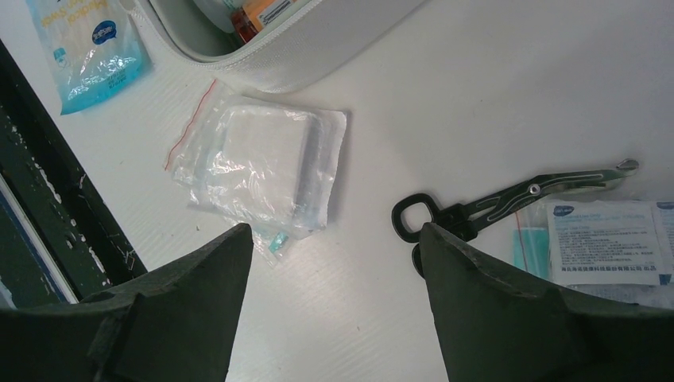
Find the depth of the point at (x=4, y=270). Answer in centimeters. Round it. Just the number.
34
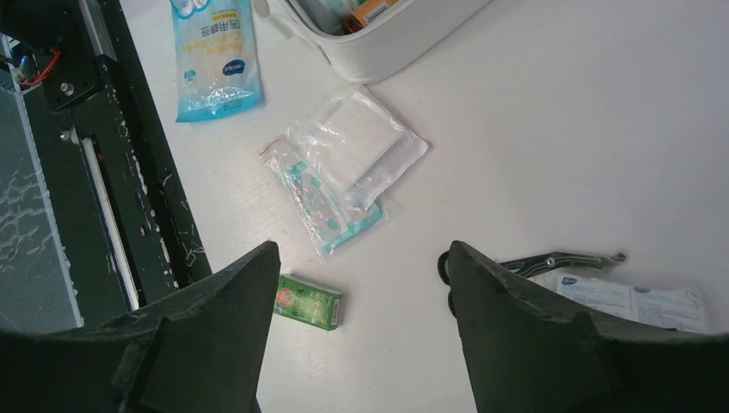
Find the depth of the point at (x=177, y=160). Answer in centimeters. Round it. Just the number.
39
